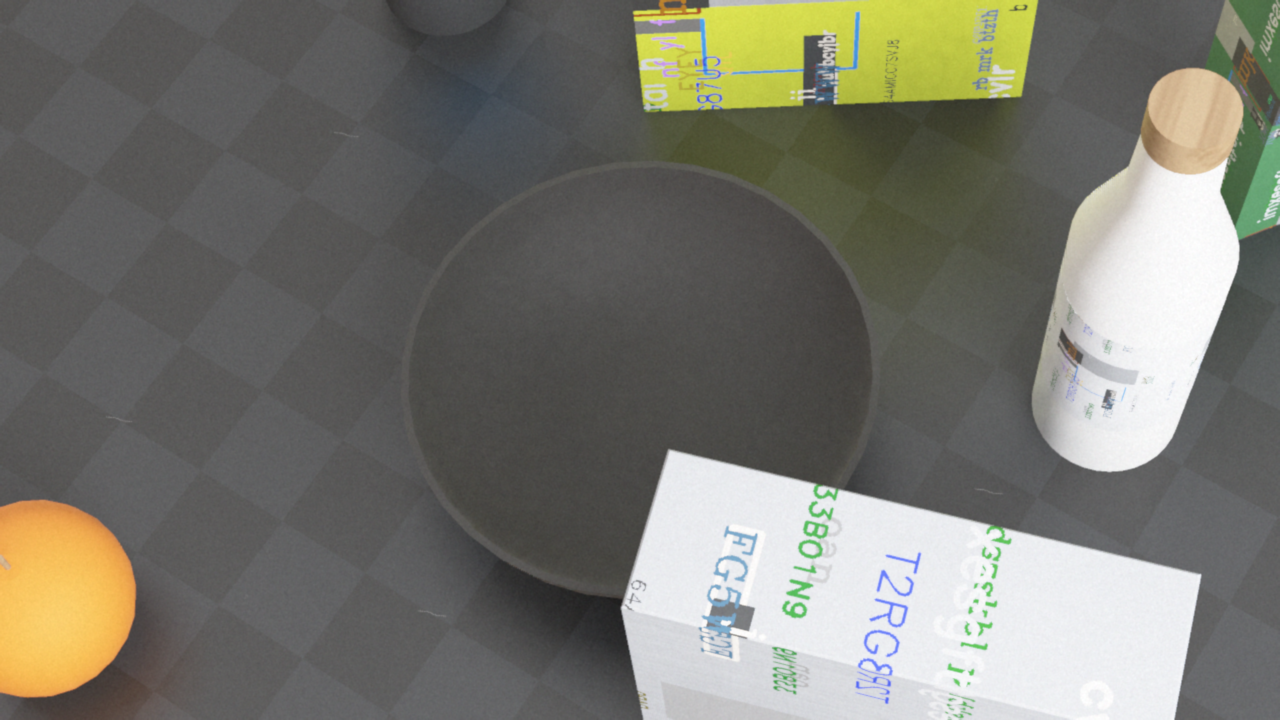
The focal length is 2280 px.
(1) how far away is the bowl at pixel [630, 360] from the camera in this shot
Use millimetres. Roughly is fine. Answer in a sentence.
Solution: From the viewpoint of this photo, the bowl at pixel [630, 360] is 956 millimetres away.
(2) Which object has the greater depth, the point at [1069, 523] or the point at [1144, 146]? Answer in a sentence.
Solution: When the point at [1069, 523] and the point at [1144, 146] are compared by camera distance, the farther is the point at [1069, 523].
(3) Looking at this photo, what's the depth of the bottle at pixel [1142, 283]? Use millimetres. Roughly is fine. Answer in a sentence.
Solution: The image puts the bottle at pixel [1142, 283] at a depth of 791 millimetres.
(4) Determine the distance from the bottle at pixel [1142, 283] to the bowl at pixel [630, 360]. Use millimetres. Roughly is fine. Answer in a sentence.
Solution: In the real scene, the bottle at pixel [1142, 283] and the bowl at pixel [630, 360] are separated by 244 millimetres, point to point.
